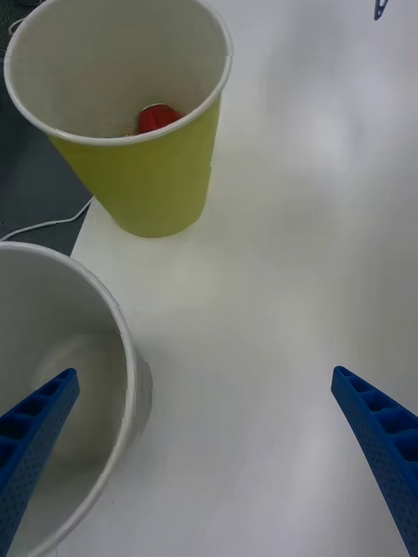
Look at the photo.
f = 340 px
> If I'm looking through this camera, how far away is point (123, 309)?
About 473 mm
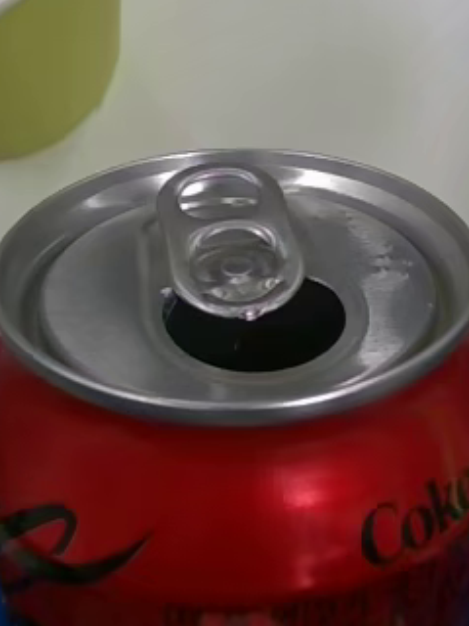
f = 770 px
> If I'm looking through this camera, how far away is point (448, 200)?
About 490 mm
